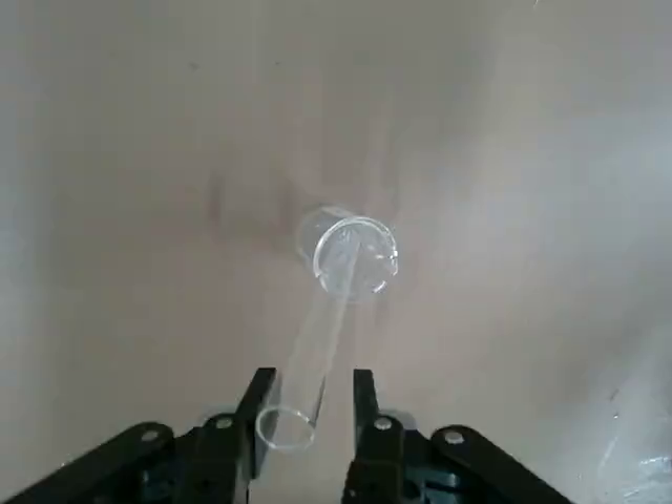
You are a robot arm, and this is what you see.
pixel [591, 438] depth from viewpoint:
43.5 cm
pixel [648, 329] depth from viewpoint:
41.4 cm
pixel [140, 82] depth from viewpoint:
22.0 cm
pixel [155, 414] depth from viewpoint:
27.5 cm
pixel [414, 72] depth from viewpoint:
26.6 cm
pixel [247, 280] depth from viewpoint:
26.9 cm
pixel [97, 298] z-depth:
24.3 cm
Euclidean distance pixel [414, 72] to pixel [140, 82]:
16.6 cm
